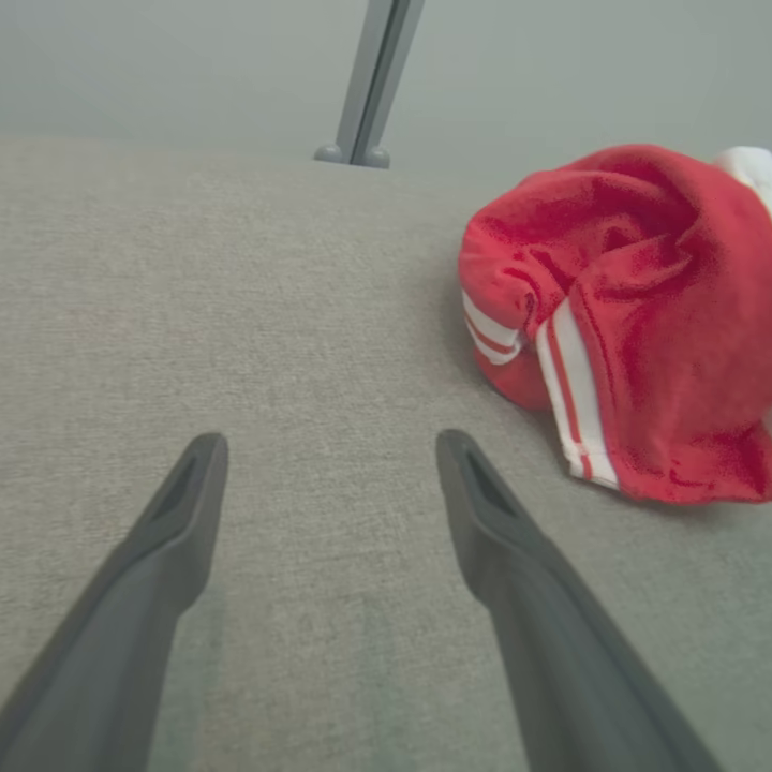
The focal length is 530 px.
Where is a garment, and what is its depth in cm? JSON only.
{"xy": [662, 323], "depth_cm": 18.6}
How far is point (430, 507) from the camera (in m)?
0.182
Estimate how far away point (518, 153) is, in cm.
79.2
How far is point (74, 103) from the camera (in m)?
0.580
